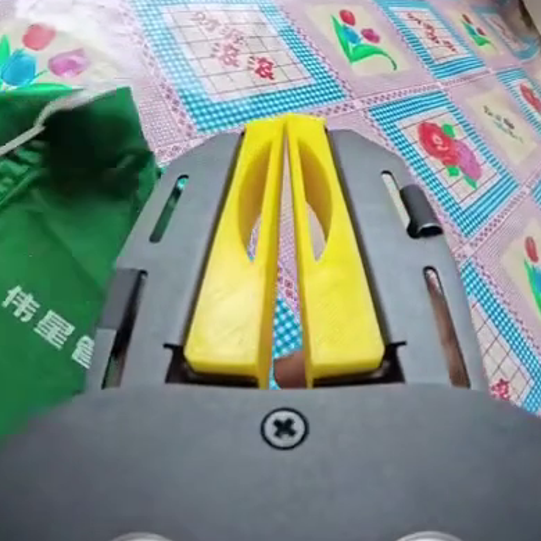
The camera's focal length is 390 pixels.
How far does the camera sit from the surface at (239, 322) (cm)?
The surface at (239, 322) sits about 7.3 cm away.

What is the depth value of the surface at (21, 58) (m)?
The depth is 0.328 m.

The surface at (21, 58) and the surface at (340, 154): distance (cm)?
About 41.1 cm, straight-line.

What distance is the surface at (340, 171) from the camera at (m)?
0.093 m.

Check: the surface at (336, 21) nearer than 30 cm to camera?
No

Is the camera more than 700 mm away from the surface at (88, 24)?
No

